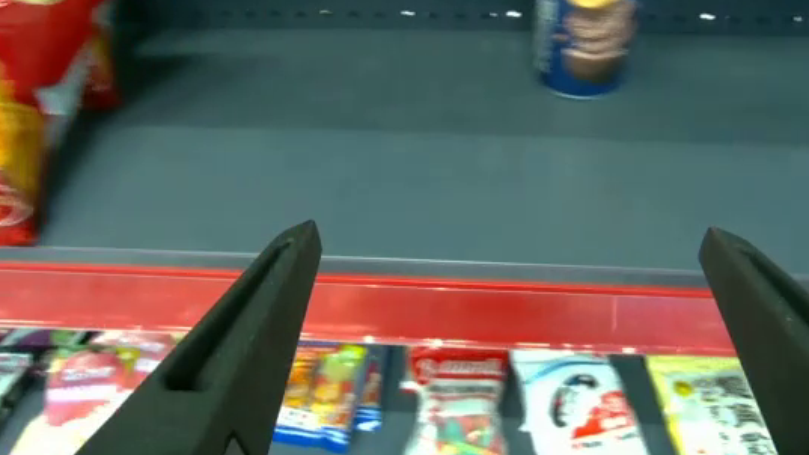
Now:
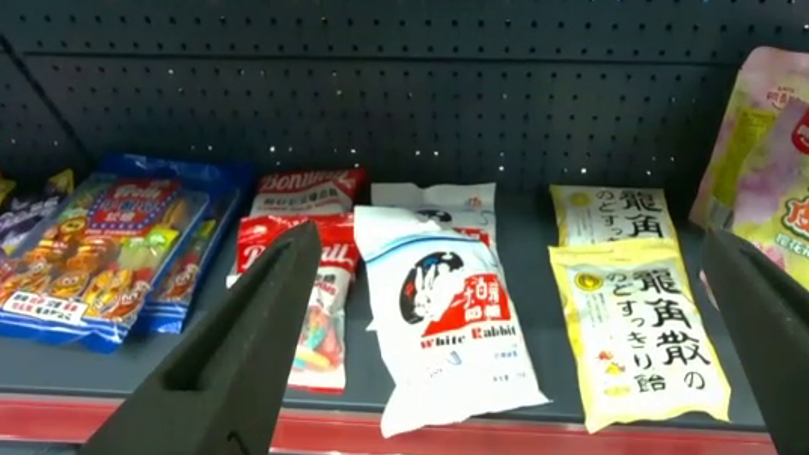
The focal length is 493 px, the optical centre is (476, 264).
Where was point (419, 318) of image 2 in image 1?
[565, 424]
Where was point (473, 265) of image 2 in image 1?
[605, 385]
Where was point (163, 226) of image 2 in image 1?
[351, 344]
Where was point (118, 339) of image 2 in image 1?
[342, 441]
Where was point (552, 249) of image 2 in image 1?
[650, 358]
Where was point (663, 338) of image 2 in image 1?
[743, 436]
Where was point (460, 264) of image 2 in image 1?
[595, 384]
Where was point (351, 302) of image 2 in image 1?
[504, 405]
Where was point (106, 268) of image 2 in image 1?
[319, 382]
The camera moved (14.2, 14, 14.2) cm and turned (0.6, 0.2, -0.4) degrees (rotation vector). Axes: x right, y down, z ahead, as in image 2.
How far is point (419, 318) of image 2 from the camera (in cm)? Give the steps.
Same point in image 1: (565, 424)
Lens distortion: small
Without the rotation = (565, 424) rotated by (-0.6, -0.2, 0.4) degrees = (562, 430)
Parallax in x = 562 − 419 = 143 px
Pixels from centre = 562 − 476 = 86 px
Depth = (focal length × move right − pixels from centre × move ahead) ÷ parallax = (493 × 14.2 − 86 × 14.2) ÷ 143 = (7000.6 − 1221.2) ÷ 143 = 5779.4 ÷ 143 = 40.4 cm
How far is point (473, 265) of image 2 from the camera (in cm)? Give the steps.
Same point in image 1: (605, 385)
Lens distortion: small
Without the rotation = (605, 385) rotated by (-0.6, -0.2, 0.4) degrees = (603, 391)
Parallax in x = 603 − 473 = 130 px
Pixels from centre = 603 − 476 = 127 px
Depth = (focal length × move right − pixels from centre × move ahead) ÷ parallax = (493 × 14.2 − 127 × 14.2) ÷ 130 = (7000.6 − 1803.4) ÷ 130 = 5197.2 ÷ 130 = 40.0 cm
